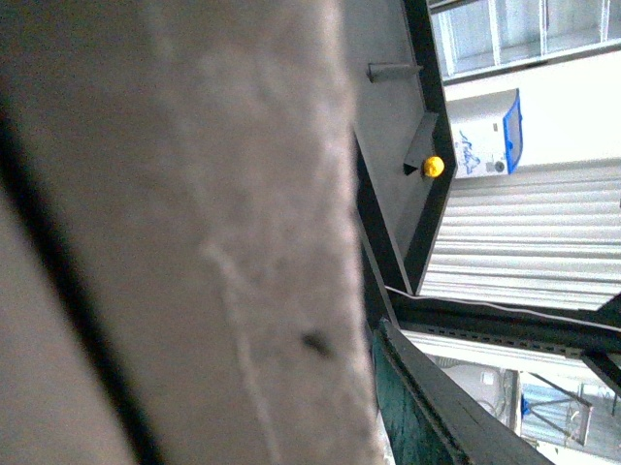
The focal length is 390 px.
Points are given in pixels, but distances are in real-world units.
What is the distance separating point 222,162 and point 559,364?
3.241 ft

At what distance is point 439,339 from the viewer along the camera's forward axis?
94.3 centimetres

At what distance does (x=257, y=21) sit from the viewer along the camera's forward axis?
0.061 m

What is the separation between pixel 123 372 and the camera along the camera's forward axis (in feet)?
0.212

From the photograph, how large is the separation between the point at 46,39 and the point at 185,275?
0.039 m

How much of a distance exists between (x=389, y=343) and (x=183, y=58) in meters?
0.071

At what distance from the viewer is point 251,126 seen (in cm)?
6.2

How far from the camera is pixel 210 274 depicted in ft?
0.206

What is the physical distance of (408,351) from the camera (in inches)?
3.42

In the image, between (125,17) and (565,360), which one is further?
(565,360)

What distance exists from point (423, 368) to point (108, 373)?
0.199 ft

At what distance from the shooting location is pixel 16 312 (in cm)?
5.6

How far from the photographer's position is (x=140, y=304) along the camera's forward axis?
0.062 m

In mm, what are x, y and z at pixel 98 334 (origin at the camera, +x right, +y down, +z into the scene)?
(-35, 16, 63)

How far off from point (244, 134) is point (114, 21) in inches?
0.97

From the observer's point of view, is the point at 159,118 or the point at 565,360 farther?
the point at 565,360

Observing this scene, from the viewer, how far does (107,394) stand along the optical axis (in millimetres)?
65

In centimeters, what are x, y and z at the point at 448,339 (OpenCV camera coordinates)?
(33.2, 24.6, 92.3)

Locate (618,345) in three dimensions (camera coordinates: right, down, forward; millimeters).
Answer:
(594, 209, 739)

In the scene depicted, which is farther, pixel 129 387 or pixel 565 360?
pixel 565 360
